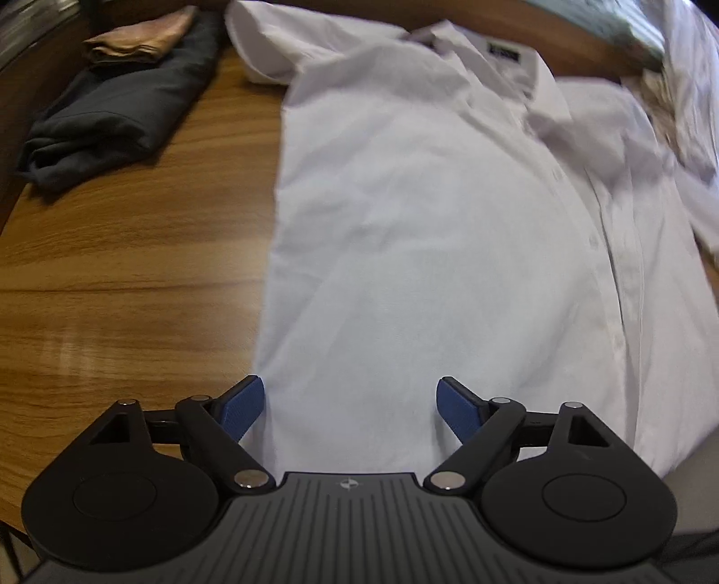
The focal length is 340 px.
[request] Distance from camera: which is greater, point x=391, y=77 or the white shirt near x=427, y=234?
[reply] Point x=391, y=77.
[request] How far away does point x=236, y=129 sit from the point where this was shot?
[reply] About 10.4 inches.
[request] How far does point x=123, y=209 lie from the point of view of this shot?
[reply] About 8.6 inches.
[request] Estimate depth: point x=243, y=110.
[reply] About 10.9 inches.
